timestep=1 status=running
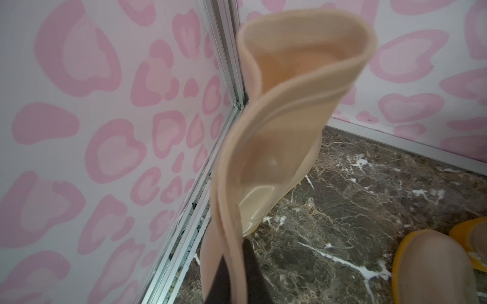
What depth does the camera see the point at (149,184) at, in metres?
0.260 meters.
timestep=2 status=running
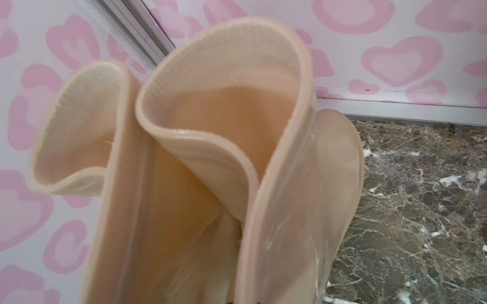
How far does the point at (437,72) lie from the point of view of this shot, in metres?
0.290 meters.
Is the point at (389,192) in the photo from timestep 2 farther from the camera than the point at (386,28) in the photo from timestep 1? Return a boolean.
True
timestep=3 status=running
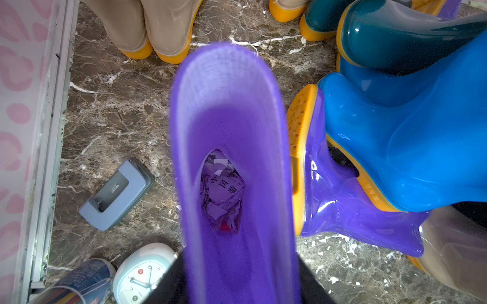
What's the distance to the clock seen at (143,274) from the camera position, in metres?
0.264 meters.
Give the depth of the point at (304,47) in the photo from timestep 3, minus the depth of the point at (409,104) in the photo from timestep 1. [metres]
0.098 meters.
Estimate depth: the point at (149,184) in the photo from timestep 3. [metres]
0.284 meters.
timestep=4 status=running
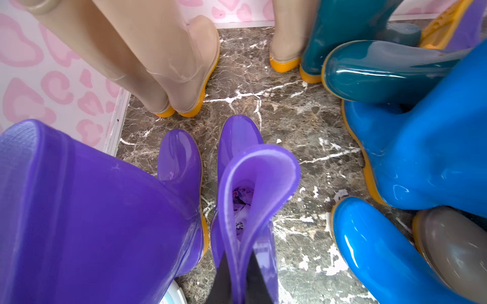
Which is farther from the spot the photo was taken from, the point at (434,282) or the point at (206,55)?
The point at (206,55).
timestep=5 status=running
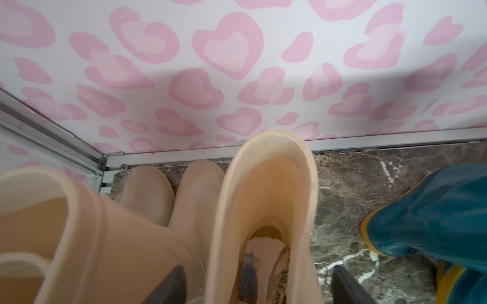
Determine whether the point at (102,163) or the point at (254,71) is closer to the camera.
The point at (254,71).
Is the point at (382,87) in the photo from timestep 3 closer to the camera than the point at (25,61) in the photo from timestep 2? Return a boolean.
False
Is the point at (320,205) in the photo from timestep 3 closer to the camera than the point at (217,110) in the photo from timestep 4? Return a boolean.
True
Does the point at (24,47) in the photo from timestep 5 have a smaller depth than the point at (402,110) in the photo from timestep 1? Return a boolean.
True
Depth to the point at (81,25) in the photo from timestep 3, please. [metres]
0.300 meters.
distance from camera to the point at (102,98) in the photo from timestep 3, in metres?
0.298 meters.
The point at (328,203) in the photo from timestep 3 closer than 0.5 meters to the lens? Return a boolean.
True
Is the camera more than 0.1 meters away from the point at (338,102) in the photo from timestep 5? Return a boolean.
True
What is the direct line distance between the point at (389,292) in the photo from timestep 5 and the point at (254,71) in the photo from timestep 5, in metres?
0.336 meters.
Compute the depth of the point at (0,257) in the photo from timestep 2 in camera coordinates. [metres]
0.243 meters.
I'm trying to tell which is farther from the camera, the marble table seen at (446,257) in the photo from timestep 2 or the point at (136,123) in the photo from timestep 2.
The marble table seen at (446,257) in the photo from timestep 2.
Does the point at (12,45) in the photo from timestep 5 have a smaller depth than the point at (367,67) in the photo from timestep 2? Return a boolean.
True
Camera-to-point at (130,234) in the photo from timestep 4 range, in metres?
0.141 meters.
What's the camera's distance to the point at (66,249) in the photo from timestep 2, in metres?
0.302 meters.
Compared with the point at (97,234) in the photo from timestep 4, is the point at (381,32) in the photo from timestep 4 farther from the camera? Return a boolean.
True
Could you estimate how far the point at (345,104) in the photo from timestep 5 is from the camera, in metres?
0.310 meters.
